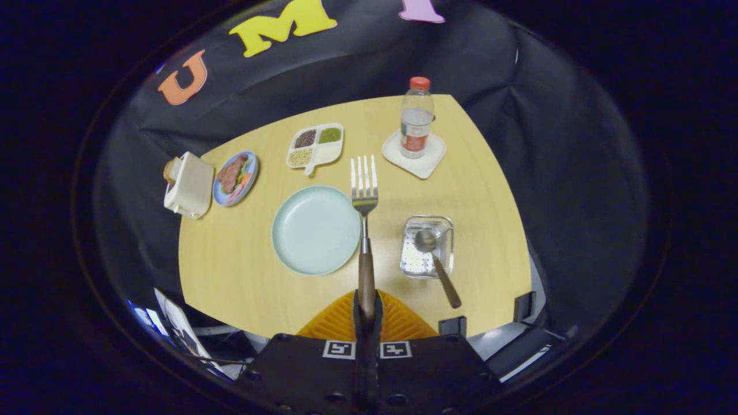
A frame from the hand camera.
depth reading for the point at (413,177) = 0.404 metres
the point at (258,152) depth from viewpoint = 0.508 metres
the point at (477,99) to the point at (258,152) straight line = 0.963 metres
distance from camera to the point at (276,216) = 0.372 metres
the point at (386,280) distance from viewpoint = 0.322 metres
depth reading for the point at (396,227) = 0.363 metres
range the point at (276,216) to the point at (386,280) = 0.278 metres
